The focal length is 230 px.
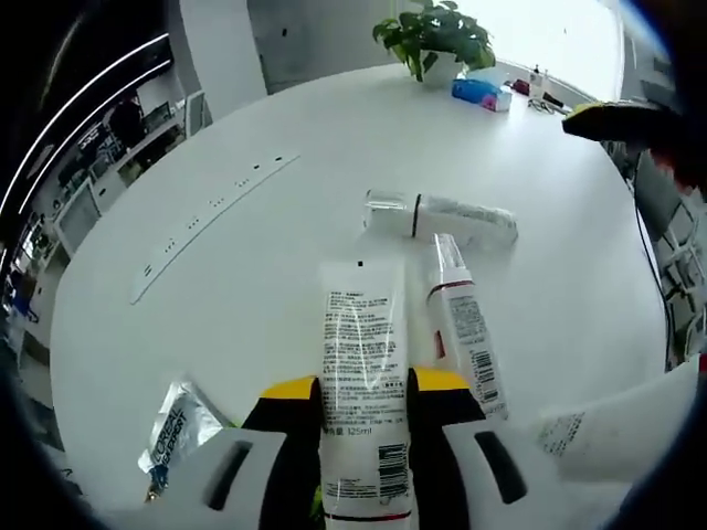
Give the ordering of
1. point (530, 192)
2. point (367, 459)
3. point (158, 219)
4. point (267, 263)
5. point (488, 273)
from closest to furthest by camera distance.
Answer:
point (367, 459), point (488, 273), point (267, 263), point (530, 192), point (158, 219)

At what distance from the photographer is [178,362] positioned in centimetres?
12.6

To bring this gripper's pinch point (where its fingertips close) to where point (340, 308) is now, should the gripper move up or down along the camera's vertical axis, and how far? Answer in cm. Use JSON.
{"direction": "up", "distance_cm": 2.6}

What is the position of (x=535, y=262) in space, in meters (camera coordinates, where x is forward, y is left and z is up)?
(0.148, -0.141, 0.002)

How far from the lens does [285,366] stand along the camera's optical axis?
125mm

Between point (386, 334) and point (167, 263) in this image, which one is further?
point (167, 263)

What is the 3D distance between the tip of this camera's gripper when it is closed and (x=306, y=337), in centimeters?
3.1

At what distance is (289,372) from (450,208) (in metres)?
0.153

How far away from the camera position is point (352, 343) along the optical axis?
11.4cm

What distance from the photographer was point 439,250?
13.7cm

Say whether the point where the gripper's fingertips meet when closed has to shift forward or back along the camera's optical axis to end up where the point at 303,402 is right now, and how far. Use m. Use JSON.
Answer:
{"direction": "back", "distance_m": 0.045}

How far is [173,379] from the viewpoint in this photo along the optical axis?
0.118 m

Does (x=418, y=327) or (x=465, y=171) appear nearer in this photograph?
(x=418, y=327)

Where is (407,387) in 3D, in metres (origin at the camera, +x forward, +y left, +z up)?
(0.096, -0.023, -0.056)

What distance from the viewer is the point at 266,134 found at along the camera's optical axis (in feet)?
1.179

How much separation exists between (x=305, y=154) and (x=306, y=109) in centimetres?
25.3

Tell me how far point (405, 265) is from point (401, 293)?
0.029 meters

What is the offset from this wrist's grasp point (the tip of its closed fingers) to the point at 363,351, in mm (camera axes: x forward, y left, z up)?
(-14, -6, 7)

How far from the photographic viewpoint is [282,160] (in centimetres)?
27.5

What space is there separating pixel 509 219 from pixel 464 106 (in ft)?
1.352

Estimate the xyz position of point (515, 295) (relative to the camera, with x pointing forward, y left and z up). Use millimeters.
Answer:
(135, -109, -21)

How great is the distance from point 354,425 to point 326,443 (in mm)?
17

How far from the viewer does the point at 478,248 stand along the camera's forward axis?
16.1cm

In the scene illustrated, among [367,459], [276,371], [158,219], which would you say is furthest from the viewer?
[158,219]

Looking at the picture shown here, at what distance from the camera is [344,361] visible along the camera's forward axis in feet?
0.353

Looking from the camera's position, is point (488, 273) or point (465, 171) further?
point (465, 171)

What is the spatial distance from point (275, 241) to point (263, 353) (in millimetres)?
94
